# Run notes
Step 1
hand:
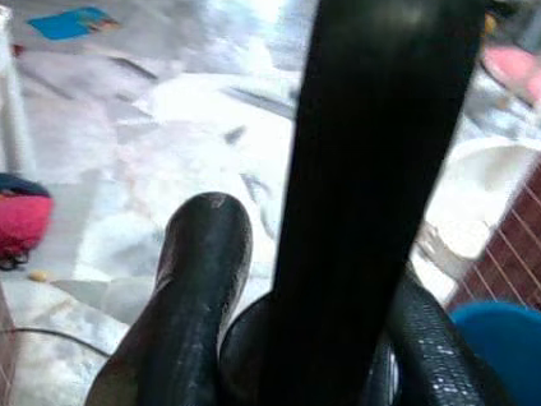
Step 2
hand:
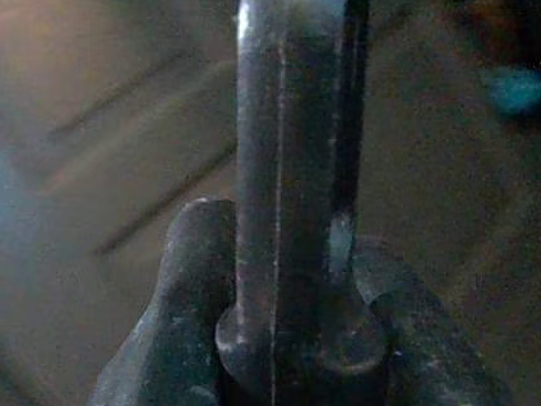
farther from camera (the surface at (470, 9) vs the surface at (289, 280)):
the surface at (470, 9)
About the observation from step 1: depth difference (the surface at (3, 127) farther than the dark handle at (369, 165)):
1036 millimetres
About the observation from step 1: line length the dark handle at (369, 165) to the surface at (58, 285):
1048 millimetres
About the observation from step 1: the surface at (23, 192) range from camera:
1123 millimetres
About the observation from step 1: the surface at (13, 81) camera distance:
1046 millimetres
